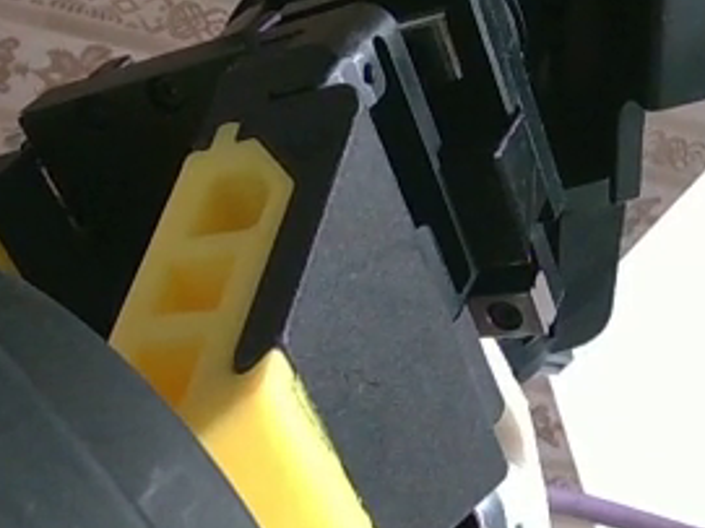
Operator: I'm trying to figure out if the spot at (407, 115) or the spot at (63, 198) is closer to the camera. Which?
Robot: spot at (407, 115)
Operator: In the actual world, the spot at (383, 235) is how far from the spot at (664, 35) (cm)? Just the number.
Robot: 11.8
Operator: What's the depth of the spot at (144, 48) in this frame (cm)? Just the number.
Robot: 70.8
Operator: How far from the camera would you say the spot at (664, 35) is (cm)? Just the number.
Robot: 21.5
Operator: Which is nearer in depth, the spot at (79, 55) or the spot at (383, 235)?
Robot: spot at (383, 235)
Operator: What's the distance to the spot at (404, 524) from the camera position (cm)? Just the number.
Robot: 11.9
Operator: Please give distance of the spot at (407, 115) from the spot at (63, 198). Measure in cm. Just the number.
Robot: 6.5
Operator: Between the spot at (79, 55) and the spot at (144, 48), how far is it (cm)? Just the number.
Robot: 4.6
